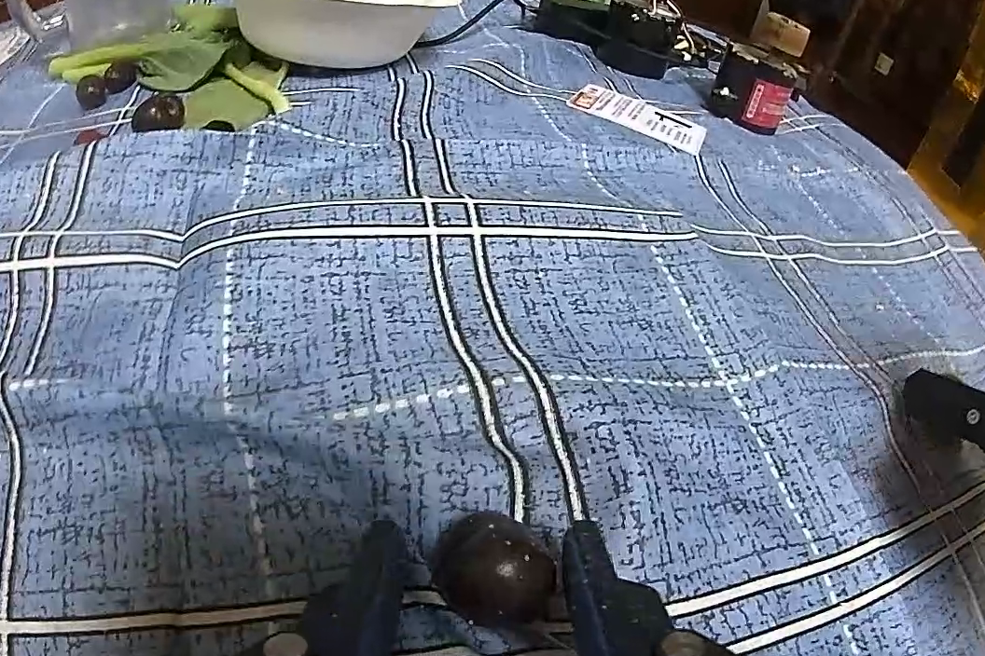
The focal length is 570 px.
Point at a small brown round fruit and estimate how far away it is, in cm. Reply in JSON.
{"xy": [494, 573], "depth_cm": 10.7}
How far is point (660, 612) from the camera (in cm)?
8.6
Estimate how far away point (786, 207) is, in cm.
27.7
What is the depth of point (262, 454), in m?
0.134
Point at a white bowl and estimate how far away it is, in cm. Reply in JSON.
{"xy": [298, 26], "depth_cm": 24.5}
